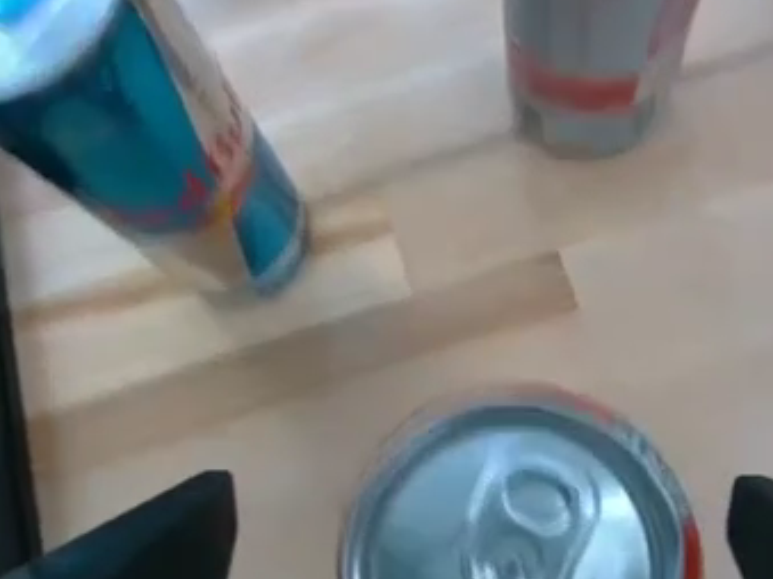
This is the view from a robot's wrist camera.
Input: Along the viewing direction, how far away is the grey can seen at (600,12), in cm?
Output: 18.5 cm
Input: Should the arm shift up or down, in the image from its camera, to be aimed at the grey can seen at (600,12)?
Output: up
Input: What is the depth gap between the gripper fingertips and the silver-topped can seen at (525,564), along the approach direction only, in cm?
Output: 0.7 cm
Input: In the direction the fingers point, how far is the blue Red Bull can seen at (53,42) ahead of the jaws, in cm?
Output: 5.6 cm
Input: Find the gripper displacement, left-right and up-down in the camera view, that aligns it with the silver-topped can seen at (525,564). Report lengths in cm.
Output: right 0.8 cm, down 1.5 cm
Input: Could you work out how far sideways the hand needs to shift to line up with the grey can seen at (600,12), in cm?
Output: right 3.6 cm
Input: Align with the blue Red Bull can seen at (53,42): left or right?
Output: left
